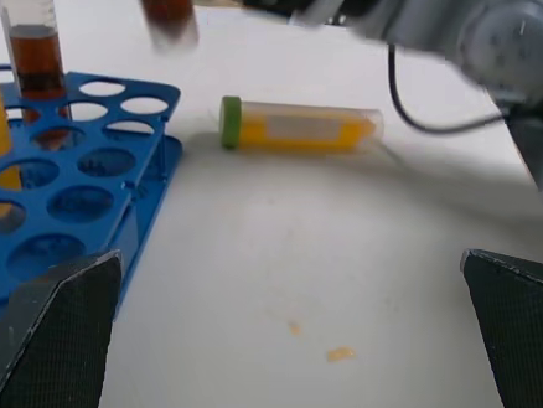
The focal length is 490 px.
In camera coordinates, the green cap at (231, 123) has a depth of 34 centimeters.
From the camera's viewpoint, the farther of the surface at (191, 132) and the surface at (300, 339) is the surface at (191, 132).
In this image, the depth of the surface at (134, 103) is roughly 35 centimeters.
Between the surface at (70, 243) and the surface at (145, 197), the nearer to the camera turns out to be the surface at (70, 243).
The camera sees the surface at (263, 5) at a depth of 28 centimeters.
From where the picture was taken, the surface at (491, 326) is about 9 centimeters away.
